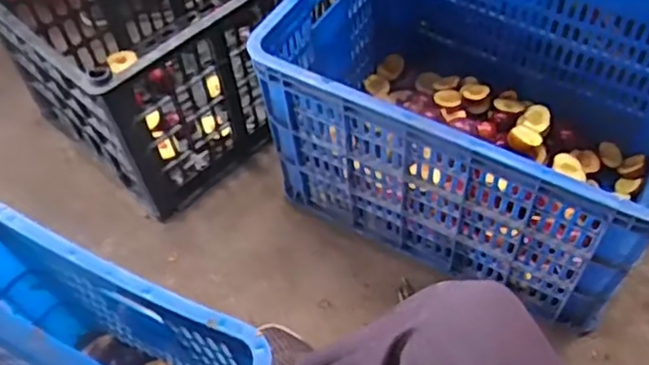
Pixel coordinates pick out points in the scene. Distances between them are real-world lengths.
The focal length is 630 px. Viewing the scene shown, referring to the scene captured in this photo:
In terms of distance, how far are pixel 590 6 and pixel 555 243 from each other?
1.183 ft

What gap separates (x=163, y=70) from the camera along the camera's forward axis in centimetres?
86.7

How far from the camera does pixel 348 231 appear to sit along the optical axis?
99.7cm

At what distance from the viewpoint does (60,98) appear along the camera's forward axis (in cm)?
100.2

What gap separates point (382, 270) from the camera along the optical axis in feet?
3.150

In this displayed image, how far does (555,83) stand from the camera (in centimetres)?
101.1

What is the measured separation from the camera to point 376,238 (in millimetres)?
974

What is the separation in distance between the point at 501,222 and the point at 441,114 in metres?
0.284

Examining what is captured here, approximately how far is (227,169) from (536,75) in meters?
0.533

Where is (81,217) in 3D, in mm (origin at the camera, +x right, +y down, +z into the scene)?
(-365, 59, 1031)

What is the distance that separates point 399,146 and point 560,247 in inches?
9.31

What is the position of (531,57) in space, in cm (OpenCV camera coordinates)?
(33.6, -20.0, 100.3)

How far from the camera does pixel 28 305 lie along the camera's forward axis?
0.806 meters

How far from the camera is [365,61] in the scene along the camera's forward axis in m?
1.121

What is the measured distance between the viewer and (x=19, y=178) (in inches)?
43.84

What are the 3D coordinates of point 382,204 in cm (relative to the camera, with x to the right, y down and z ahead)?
(8.8, 3.2, 90.4)

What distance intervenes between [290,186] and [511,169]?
414mm
